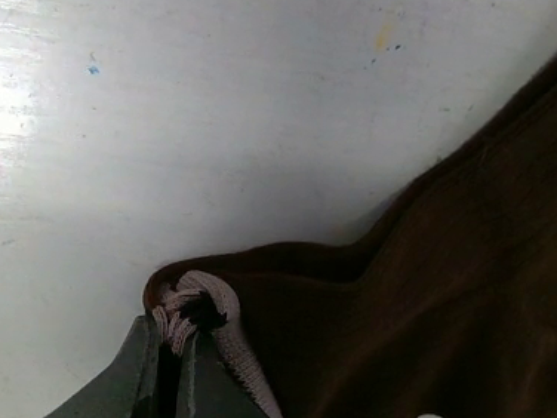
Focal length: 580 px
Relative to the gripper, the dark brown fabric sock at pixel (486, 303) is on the right.
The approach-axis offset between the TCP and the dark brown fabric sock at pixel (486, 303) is 15 mm.
